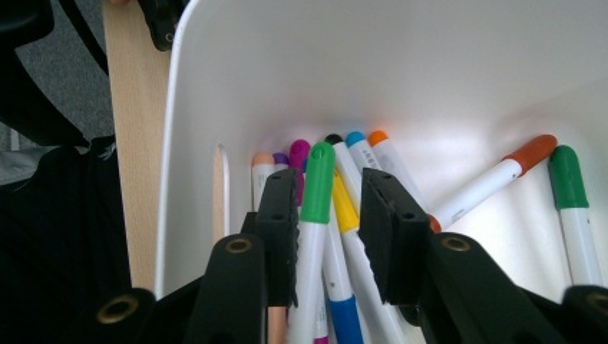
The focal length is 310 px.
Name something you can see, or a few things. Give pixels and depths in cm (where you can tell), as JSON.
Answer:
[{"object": "green-capped marker", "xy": [316, 187]}, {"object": "bin wall", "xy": [430, 70], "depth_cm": 16.0}]

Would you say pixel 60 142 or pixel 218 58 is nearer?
pixel 218 58

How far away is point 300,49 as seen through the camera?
0.448ft

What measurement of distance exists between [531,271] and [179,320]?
24.0 cm

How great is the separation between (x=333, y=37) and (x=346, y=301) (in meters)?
0.142

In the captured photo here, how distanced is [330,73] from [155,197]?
0.494ft

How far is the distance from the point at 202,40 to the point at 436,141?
0.610ft

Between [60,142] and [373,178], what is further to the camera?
[60,142]

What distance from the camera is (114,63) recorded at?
244 millimetres

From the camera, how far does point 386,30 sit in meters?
0.129

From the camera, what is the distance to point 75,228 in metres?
0.274

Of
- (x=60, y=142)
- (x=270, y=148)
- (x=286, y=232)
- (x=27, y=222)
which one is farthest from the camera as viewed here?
(x=60, y=142)

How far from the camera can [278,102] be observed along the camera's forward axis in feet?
0.579

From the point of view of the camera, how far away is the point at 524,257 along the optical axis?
0.216 m

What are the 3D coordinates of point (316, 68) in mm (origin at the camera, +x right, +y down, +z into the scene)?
(6, -50, 150)

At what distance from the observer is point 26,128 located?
36.2 cm

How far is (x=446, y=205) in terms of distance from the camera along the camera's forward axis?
21.1 cm

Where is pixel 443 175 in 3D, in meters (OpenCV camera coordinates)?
(0.103, 0.003, 0.227)
